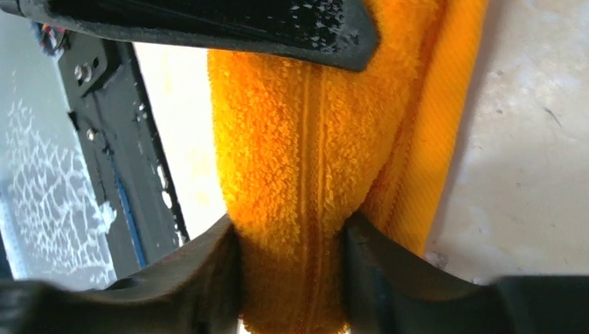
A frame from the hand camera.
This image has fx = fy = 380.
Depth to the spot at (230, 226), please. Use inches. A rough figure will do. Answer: 4 inches
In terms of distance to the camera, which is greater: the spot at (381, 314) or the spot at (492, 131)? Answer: the spot at (492, 131)
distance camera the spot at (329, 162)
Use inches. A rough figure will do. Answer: 4 inches
